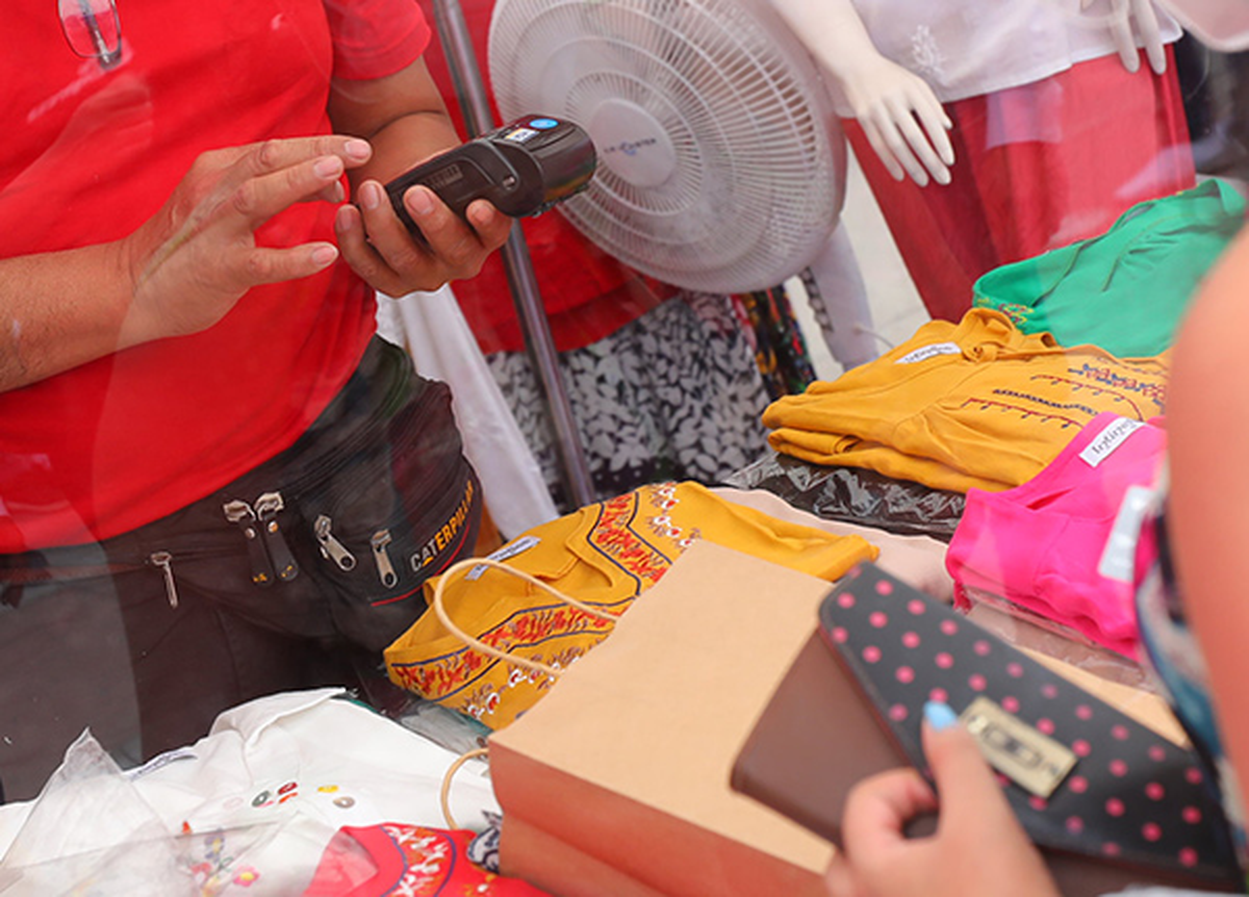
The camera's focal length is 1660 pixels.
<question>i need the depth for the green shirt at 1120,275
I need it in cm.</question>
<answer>About 161.6 cm.</answer>
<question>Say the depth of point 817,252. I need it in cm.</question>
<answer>About 196.8 cm.</answer>
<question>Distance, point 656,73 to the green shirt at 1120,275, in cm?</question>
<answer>About 56.5 cm.</answer>
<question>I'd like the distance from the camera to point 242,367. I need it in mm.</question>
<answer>About 1484 mm.</answer>
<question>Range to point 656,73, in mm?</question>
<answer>About 1852 mm.</answer>
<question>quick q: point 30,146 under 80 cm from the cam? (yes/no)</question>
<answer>No.</answer>
